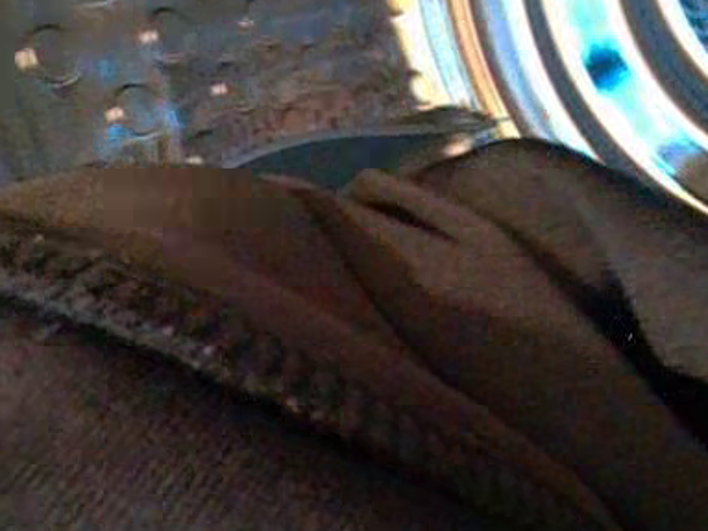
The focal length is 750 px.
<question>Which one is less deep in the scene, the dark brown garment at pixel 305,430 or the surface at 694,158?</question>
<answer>Weighing the dark brown garment at pixel 305,430 against the surface at 694,158 for camera distance, the nearer is the dark brown garment at pixel 305,430.</answer>
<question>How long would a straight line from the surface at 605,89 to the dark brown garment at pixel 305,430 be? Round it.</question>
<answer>The surface at 605,89 and the dark brown garment at pixel 305,430 sit about 49 centimetres from each other.</answer>
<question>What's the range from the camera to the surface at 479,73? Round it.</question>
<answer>The z-distance from the camera to the surface at 479,73 is 52 centimetres.</answer>
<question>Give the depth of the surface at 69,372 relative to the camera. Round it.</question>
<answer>The z-distance from the camera to the surface at 69,372 is 6 centimetres.</answer>
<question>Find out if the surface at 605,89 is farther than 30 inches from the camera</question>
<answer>Nope.</answer>
